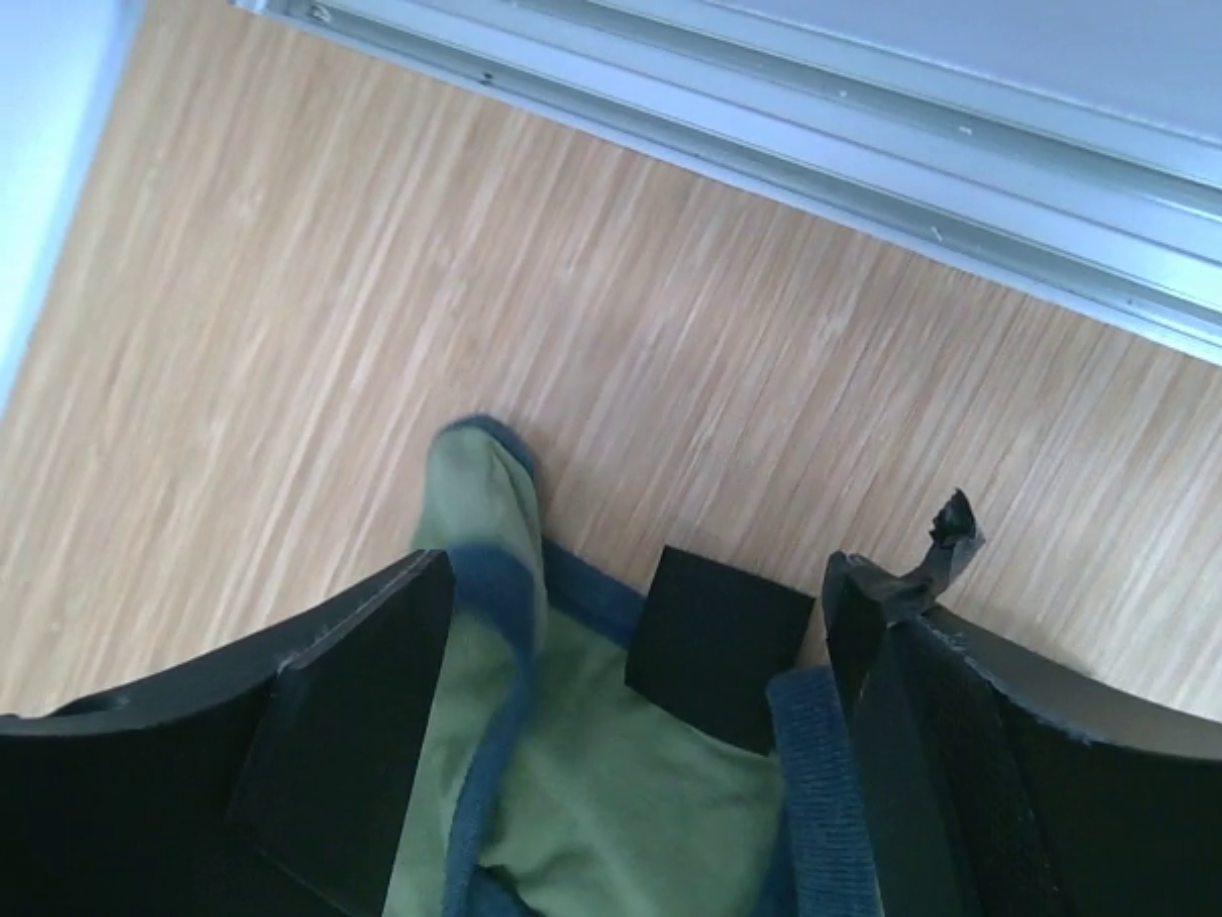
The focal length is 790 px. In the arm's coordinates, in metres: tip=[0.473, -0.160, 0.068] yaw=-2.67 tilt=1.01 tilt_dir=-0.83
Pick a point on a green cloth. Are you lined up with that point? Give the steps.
Green cloth: at (635, 823)
Where the gripper would land if lowered vertically: (715, 573)
Gap right in the picture ≈ -0.020 m
Gap up in the picture ≈ -0.062 m
Picture right, in the arm's axes = (cos(yaw), sin(yaw)) = (cos(-2.67), sin(-2.67)) = (-0.891, -0.454)
Picture up, in the arm's axes = (-sin(yaw), cos(yaw)) = (0.454, -0.891)
Move = gap right × picture right + gap up × picture up = -0.020 × (-0.891, -0.454) + (-0.062) × (0.454, -0.891) = (-0.010, 0.064) m
Target = tip + move = (0.473, -0.160) + (-0.010, 0.064) = (0.463, -0.096) m
Length of the move = √((-0.010)² + 0.064²) = 0.065 m
Lined up (within 0.02 m)? 0.065 ≥ 0.02, so no
